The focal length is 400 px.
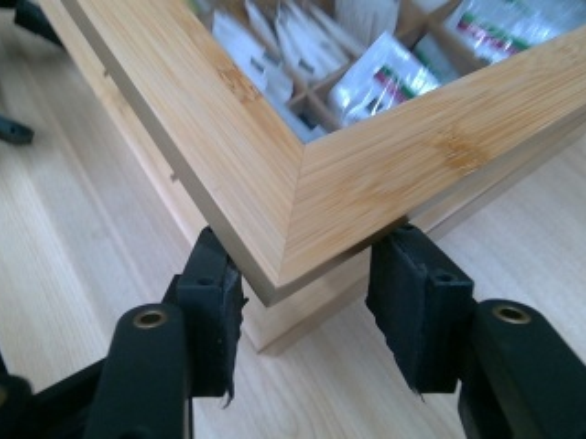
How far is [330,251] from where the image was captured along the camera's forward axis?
0.076 meters

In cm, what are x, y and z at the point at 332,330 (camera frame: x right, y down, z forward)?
(2.1, 5.9, 21.3)

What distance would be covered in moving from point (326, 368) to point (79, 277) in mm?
152

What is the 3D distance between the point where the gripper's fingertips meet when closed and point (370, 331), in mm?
118

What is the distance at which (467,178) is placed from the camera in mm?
91

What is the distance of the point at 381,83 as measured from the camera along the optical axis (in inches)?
7.00

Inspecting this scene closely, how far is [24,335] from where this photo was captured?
0.713 ft

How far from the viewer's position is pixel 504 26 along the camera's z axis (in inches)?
7.19

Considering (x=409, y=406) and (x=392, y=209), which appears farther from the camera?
(x=409, y=406)

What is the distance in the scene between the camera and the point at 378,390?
202mm

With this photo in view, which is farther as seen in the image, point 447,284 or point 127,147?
point 127,147

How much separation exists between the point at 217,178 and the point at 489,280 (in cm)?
19.0

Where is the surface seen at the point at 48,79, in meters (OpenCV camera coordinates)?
(-0.178, -0.102, 0.279)

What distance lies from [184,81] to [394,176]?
0.051m

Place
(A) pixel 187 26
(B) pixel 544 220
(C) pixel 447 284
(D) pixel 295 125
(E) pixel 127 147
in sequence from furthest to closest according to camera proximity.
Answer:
(E) pixel 127 147, (B) pixel 544 220, (D) pixel 295 125, (A) pixel 187 26, (C) pixel 447 284

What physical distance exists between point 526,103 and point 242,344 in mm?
168

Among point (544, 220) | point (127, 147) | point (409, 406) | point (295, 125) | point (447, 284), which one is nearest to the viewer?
point (447, 284)

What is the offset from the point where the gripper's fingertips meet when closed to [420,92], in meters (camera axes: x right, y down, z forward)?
(0.050, -0.062, 0.058)

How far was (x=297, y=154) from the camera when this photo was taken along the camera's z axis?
0.084 metres

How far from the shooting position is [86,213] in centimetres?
24.2

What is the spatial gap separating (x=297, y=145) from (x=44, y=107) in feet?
0.868

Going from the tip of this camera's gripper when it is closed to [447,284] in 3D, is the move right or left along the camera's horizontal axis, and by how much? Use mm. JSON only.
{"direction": "right", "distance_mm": 24}

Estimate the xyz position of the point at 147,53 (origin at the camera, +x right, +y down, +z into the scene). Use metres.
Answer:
(-0.034, -0.038, 0.090)

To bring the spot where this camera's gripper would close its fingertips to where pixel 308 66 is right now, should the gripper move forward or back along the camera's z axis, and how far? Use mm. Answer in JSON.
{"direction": "forward", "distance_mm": 73}

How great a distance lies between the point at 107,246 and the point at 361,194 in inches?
7.81

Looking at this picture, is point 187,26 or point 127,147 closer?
point 187,26

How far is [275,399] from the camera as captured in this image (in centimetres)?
20.2
